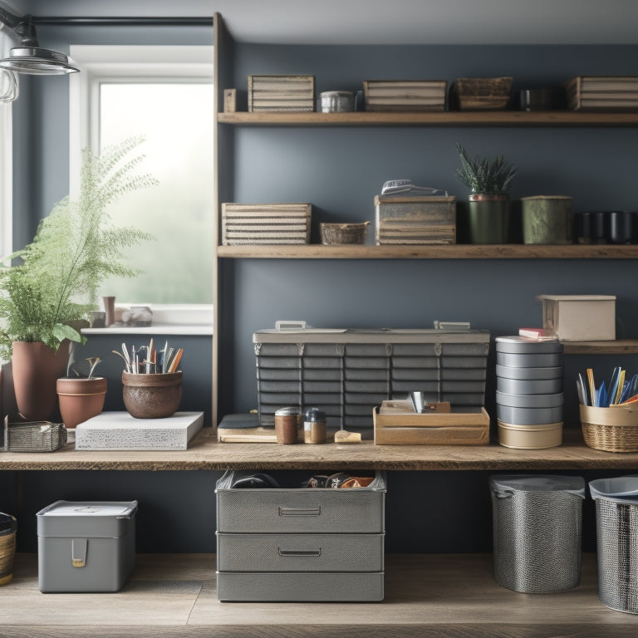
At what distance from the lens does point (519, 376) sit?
254cm

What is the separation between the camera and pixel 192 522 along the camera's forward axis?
298 centimetres

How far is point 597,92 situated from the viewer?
2.69 metres

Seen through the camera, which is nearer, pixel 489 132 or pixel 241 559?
pixel 241 559

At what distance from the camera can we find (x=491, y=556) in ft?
9.57

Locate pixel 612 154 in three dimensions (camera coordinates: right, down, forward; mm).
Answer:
(1258, -703, 2922)

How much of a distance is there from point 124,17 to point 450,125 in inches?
57.1

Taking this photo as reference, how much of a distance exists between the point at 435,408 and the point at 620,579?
0.85m

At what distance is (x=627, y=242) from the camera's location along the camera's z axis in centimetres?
275

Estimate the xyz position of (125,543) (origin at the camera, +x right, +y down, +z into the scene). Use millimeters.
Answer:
(-728, 847, 2572)

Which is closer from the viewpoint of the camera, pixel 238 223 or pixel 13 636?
pixel 13 636

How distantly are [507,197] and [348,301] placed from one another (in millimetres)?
790

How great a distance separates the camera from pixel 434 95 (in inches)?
107

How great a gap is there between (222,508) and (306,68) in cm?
185

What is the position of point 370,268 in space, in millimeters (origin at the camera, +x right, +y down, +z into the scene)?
(222, -218, 2961)

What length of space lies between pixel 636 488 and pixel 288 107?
1975 mm

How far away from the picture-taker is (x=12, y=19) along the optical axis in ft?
9.37

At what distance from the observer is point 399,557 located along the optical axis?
9.59ft

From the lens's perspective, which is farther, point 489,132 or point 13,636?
point 489,132

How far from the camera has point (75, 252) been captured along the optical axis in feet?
9.16

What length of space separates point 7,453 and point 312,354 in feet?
3.91
